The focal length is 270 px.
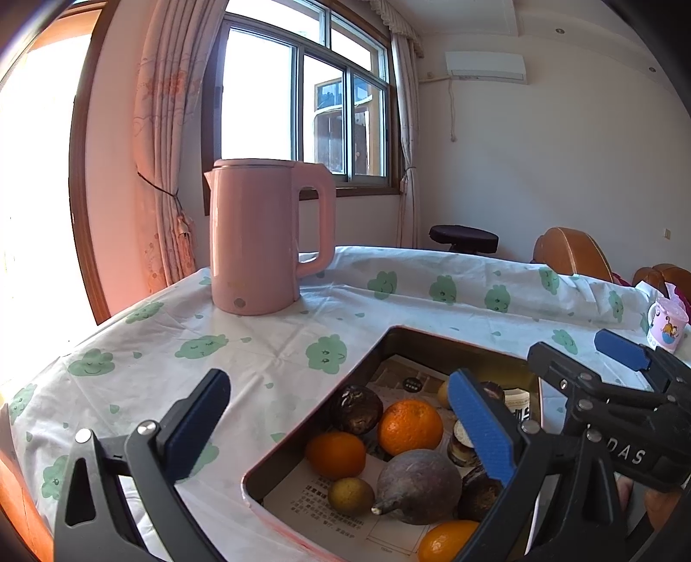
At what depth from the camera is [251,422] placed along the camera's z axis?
19.1 centimetres

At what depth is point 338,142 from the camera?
1652 mm

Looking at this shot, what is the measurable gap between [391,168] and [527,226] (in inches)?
53.87

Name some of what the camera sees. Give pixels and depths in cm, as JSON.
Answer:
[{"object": "printed paper sheet", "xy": [302, 497], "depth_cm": 13.2}, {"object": "stem", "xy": [381, 507], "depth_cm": 9.4}]

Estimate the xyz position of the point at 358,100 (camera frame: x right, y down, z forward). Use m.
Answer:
(0.166, -1.564, 1.696)

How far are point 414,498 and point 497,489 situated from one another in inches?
2.16

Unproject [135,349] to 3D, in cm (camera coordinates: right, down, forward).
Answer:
(-24.6, 6.5, 24.6)

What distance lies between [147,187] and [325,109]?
131.9 centimetres

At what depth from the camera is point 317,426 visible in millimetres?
159

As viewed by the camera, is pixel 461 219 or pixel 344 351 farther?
pixel 461 219

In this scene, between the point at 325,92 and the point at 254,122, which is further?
the point at 325,92

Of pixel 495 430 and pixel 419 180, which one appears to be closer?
pixel 495 430

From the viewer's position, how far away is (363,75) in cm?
153.7

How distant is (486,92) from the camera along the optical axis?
1.63 meters

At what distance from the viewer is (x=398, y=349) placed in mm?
257

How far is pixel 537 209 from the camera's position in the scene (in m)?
1.79

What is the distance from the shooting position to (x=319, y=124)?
1454 mm

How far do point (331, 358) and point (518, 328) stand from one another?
271 mm
